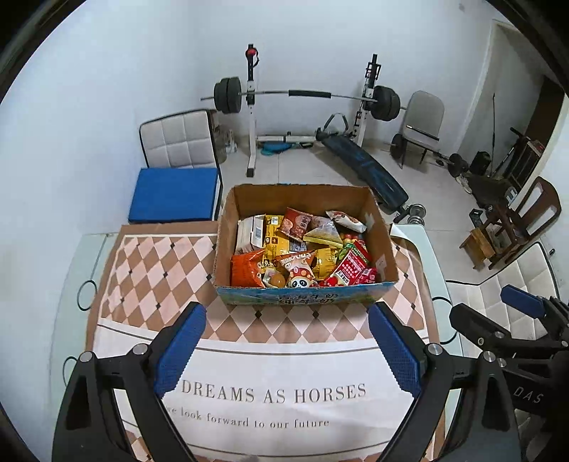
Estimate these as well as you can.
Prompt: What distance is the table cloth at x=149, y=270 from the camera at, in mm?
Response: 471 mm.

Prompt: How far is the panda-printed packet at x=297, y=272 to the cardboard box at x=386, y=249, in mm?
Response: 187 mm.

Prompt: Please report the distance between the lens and the orange bag at x=245, y=268. Give it in mm.
Response: 416 mm.

Prompt: Find the depth of the point at x=192, y=247. Give it in mm.
Response: 514 mm.

Prompt: hey which is further back, the point at x=383, y=143 or the panda-printed packet at x=297, y=272
Response: The point at x=383, y=143.

Prompt: i need the depth for the snacks at x=302, y=249
Give it in mm.
Response: 474 mm.

Prompt: Which lies at the greater depth: the point at x=470, y=191 or the cardboard box at x=386, y=249?
Response: The point at x=470, y=191.

